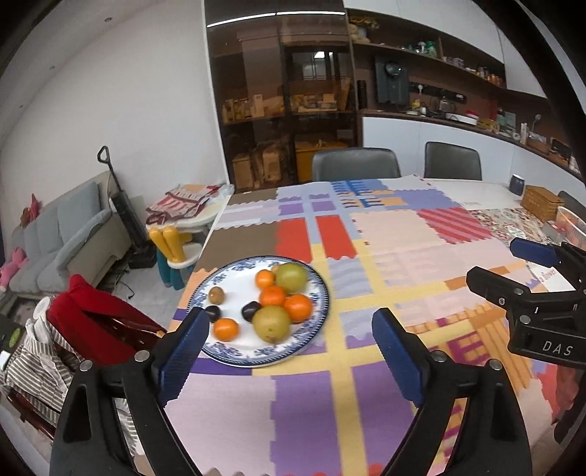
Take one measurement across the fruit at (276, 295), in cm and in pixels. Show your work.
Real span ≈ 3.7 cm
Endpoints: (259, 296), (286, 295)
Span in the image = √((286 − 259)² + (296 − 295)²) = 27 px
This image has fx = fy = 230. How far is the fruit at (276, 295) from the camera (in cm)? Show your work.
Depth = focal length × real span ÷ span in the image = 230 × 3.7 ÷ 27 = 31.5 cm
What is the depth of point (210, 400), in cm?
21.2
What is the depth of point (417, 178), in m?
0.761
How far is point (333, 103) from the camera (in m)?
1.185
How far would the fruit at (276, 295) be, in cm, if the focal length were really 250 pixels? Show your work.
Depth = focal length × real span ÷ span in the image = 250 × 3.7 ÷ 27 = 34.3 cm
